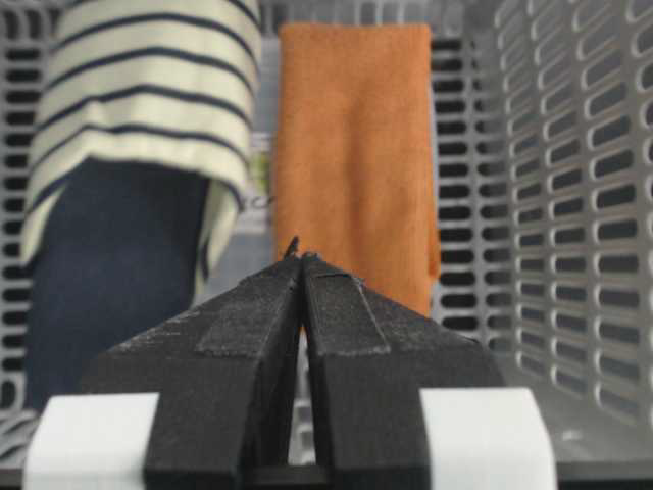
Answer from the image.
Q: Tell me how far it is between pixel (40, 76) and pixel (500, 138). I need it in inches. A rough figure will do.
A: roughly 11 in
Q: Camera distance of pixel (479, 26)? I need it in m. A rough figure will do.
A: roughly 0.39 m
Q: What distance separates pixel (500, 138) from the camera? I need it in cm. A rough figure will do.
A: roughly 39 cm
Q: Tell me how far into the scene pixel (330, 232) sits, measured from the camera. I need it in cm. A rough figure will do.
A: roughly 31 cm
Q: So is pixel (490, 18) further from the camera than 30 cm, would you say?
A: yes
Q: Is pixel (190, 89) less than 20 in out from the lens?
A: yes
